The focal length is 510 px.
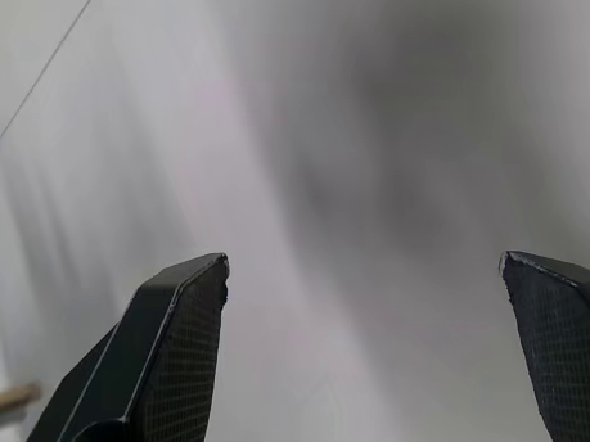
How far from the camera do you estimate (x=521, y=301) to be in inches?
3.62

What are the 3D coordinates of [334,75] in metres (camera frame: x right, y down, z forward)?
(0.013, -0.045, 0.156)

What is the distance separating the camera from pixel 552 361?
0.08 metres

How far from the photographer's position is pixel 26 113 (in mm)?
314

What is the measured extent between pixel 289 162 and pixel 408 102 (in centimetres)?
4.9

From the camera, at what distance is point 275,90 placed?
0.571 ft

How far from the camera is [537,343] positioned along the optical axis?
0.278 feet

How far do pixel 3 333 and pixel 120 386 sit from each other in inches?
15.19

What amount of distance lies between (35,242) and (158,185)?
147 millimetres

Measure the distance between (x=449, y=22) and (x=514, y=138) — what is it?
0.03m

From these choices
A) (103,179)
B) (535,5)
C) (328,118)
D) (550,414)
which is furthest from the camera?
(103,179)

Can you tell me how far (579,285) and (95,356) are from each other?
0.07 metres

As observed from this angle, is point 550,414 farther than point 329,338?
No

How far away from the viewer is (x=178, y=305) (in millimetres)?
73

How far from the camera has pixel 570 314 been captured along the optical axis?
7.3 cm

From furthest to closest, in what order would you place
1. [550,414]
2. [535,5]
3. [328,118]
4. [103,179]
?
[103,179]
[328,118]
[535,5]
[550,414]

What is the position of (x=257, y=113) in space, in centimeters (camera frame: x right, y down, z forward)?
(-1.3, -3.8, 18.1)

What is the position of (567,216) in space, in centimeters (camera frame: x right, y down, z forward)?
(6.2, -0.1, 11.2)

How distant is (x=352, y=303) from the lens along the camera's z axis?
0.517 feet

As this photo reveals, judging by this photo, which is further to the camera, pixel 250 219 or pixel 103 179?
pixel 103 179

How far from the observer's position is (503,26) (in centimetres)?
11.7

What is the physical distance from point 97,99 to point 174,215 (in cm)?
7.9

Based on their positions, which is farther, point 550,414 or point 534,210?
point 534,210
